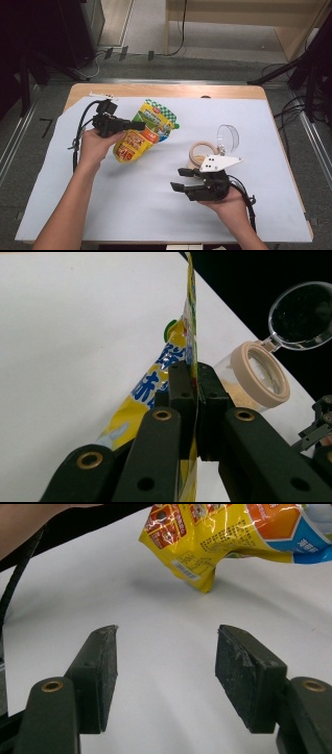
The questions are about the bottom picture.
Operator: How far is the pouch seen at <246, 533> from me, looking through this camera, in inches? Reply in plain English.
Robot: Depth: 8 inches.
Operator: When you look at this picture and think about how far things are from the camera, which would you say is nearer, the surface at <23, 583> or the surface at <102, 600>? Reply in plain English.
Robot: The surface at <102, 600> is the nearer one.
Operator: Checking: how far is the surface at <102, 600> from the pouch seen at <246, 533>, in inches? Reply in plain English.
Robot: Around 7 inches, point to point.
